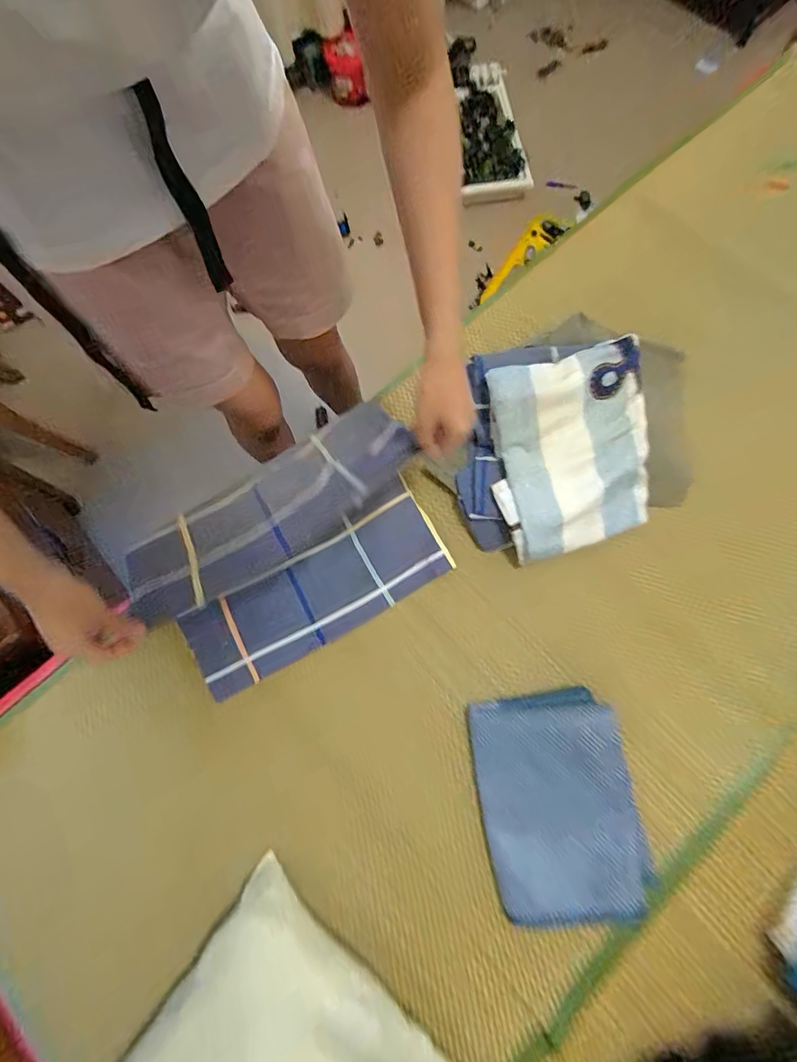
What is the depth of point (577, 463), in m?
0.595
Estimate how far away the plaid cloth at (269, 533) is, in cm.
58.1
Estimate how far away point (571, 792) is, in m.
0.524
